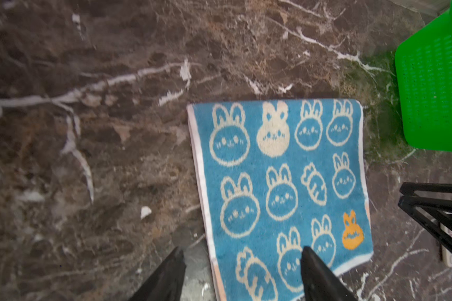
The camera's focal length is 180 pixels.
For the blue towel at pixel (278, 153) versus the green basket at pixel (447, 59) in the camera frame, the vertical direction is down.
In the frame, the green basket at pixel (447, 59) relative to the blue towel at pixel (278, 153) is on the right.
